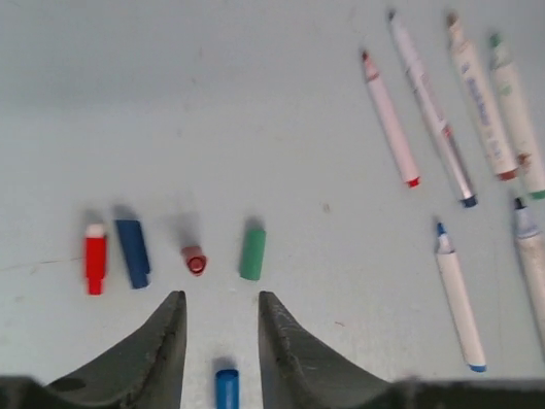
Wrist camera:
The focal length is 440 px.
<question>By how much should the gripper move forward to bring its tips level with the dark blue cap at (131, 236)? No need to be exact.</question>
<answer>8 cm</answer>
<question>Left or right: where is the dark blue cap at (131, 236) relative to the jaws?</question>
<answer>Left</answer>
<question>How far is the red pen at (94, 234) from where the fingertips are? No need to be exact.</question>
<answer>12 cm</answer>
